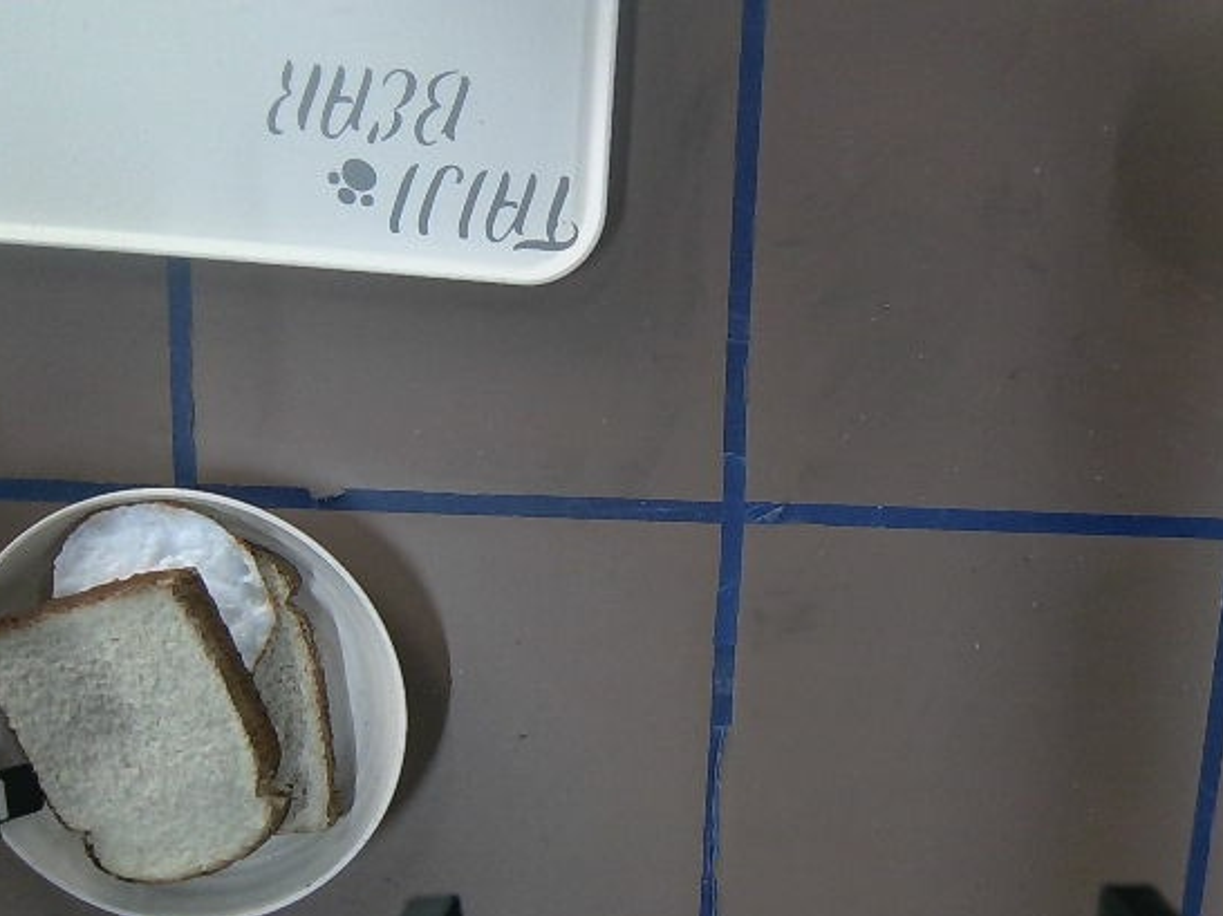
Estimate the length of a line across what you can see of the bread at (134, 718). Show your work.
Physical size ≈ 13.3 cm
Opposite edges: (76, 597), (207, 872)
Apparent size = √((207 - 76)² + (872 - 597)²) = 305 px
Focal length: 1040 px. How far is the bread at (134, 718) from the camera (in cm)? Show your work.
Depth = focal length × physical size / apparent size = 1040 × 13.3 / 305 = 45.4 cm
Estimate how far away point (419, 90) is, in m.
0.437
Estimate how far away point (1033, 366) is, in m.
0.466
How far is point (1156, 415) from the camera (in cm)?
47.2
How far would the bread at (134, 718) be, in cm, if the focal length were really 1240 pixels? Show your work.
Depth = focal length × physical size / apparent size = 1240 × 13.3 / 305 = 54.1 cm
